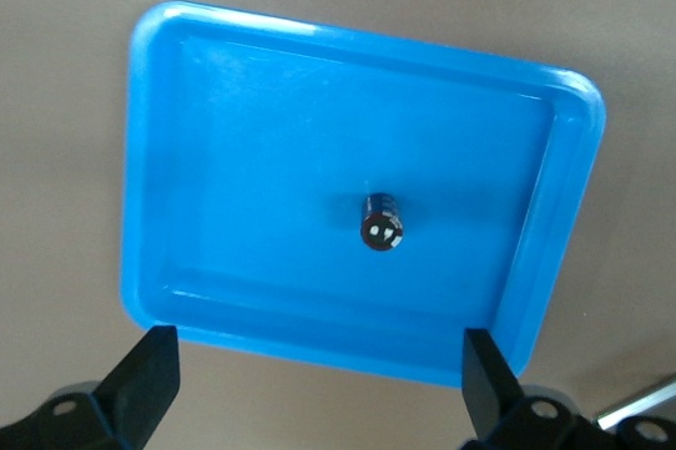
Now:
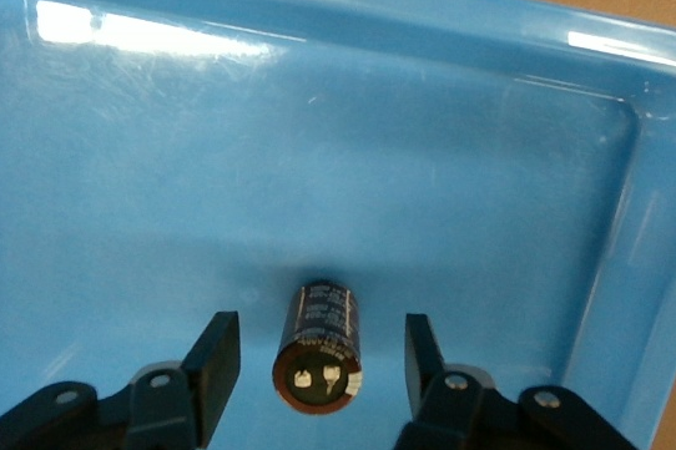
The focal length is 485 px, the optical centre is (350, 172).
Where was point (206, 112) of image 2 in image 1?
[326, 106]
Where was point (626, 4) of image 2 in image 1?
[546, 49]
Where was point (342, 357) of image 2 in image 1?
[396, 226]
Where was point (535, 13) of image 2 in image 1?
[492, 62]
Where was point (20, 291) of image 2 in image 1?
[223, 200]
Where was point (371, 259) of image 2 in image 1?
[410, 184]
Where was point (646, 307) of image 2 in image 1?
[553, 206]
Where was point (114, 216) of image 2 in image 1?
[275, 160]
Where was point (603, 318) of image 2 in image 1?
[534, 215]
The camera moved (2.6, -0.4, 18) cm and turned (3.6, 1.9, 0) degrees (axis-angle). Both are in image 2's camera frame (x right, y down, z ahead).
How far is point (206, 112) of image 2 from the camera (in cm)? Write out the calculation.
Same point in image 1: (326, 106)
Lens distortion: small
Corrected for the turn = (326, 106) rotated by (-3.6, -1.9, 0) degrees = (310, 137)
Shift in x = 310 - 206 = 104 px
Pixels from centre = 310 - 350 = -40 px
Depth = (focal length * move right - pixels from centre * move ahead) / shift = (485 * 2.6 - (-40) * 18) / 104 = (1261 - (-720)) / 104 = 1981 / 104 = 19.0 cm
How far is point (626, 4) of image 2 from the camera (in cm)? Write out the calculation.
Same point in image 1: (546, 49)
Lens distortion: small
Corrected for the turn = (546, 49) rotated by (-3.6, -1.9, 0) degrees = (525, 82)
Shift in x = 525 - 626 = -101 px
Pixels from centre = 525 - 350 = 175 px
Depth = (focal length * move right - pixels from centre * move ahead) / shift = (485 * 2.6 - 175 * 18) / (-101) = (1261 - 3150) / (-101) = -1889 / (-101) = 18.7 cm
